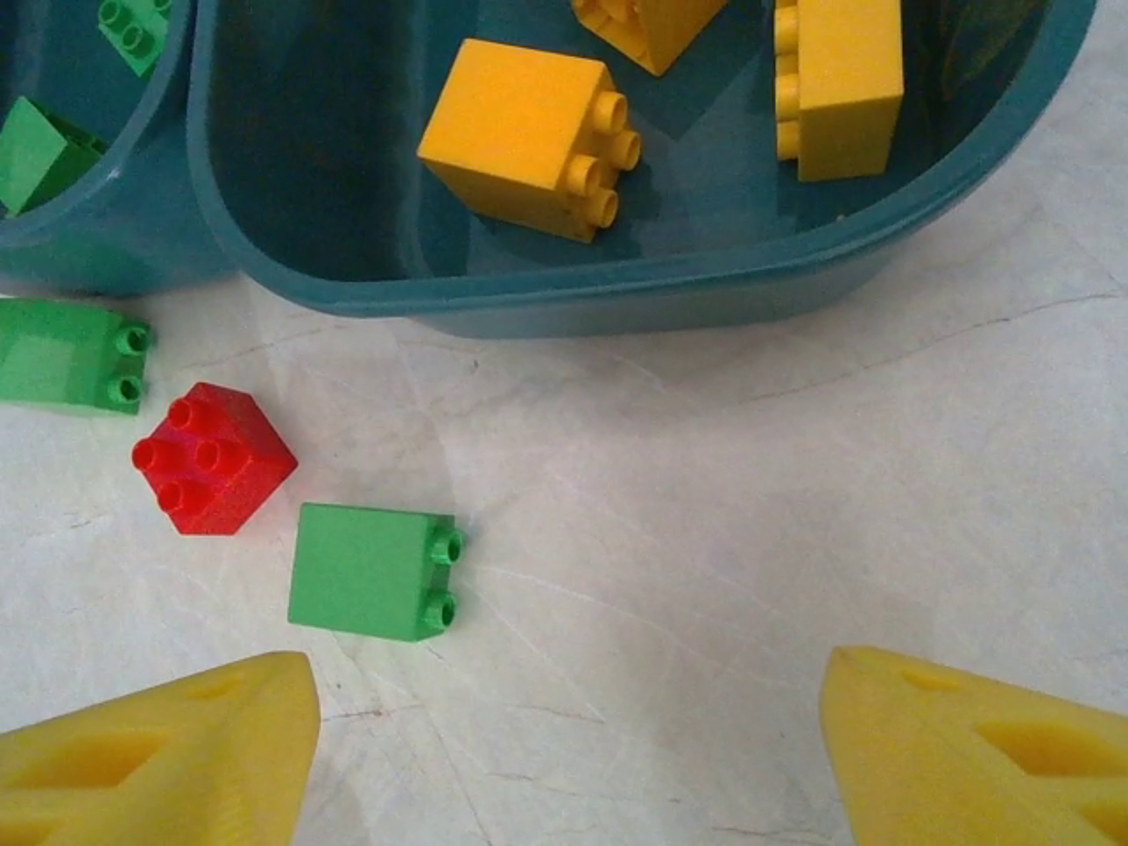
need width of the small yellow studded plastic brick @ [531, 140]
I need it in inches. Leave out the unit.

2.0

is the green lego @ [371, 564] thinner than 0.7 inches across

No

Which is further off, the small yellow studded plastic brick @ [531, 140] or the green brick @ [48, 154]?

green brick

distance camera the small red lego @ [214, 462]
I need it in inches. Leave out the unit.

7.4

